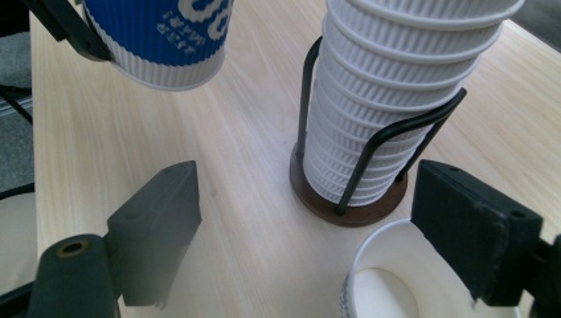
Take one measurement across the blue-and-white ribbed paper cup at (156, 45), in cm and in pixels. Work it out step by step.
True size ≈ 5.8 cm
Endpoints: (107, 45), (224, 45)
Apparent size = 224 - 107 = 117 px
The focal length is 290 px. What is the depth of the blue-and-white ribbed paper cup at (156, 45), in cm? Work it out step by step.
Depth = focal length · true size / apparent size = 290 · 5.8 / 117 = 14.4 cm
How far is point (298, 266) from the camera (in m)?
0.23
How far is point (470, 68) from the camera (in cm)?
13.0
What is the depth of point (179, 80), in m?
0.16
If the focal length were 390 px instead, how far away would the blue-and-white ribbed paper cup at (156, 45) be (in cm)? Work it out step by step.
Depth = focal length · true size / apparent size = 390 · 5.8 / 117 = 19.3 cm
